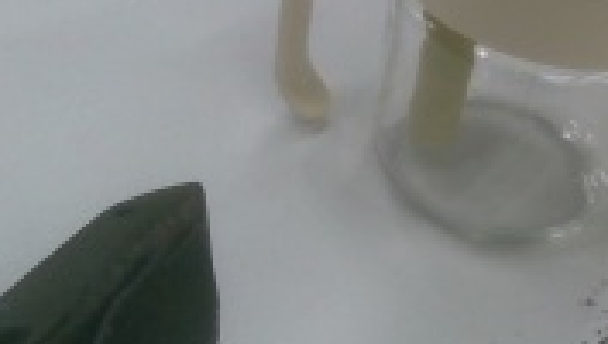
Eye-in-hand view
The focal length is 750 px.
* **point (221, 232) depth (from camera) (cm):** 22.7
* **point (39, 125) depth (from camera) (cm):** 25.8
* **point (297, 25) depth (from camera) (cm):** 23.5
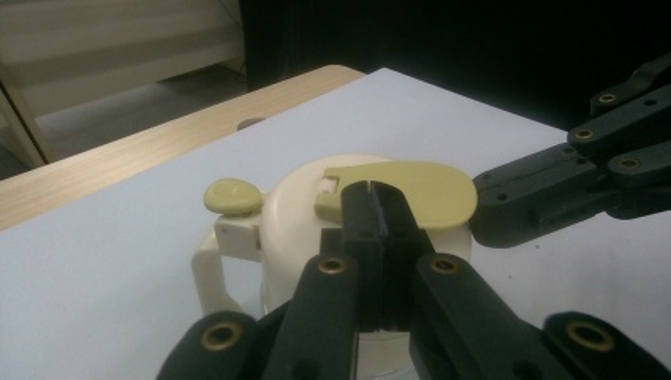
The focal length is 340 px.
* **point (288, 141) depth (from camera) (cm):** 36.9
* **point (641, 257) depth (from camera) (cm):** 27.5
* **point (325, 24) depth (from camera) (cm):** 117.9
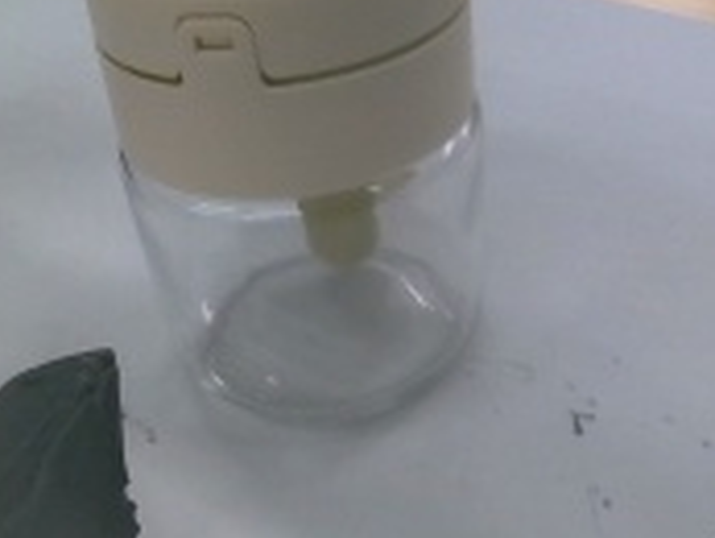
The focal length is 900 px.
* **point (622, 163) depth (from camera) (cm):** 30.8
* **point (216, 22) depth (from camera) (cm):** 16.1
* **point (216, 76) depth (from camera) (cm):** 16.6
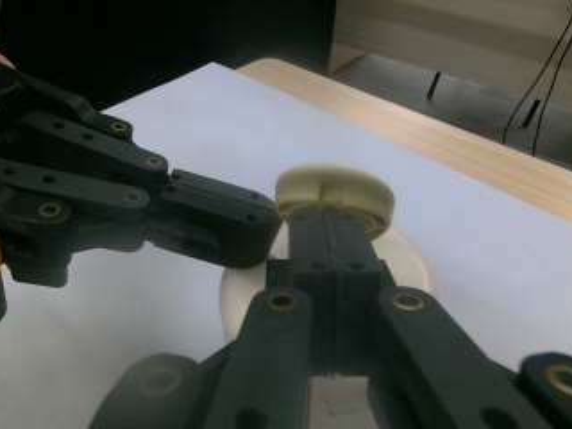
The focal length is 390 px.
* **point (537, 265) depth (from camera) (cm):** 27.7
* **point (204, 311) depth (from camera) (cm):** 25.9
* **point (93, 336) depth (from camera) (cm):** 24.9
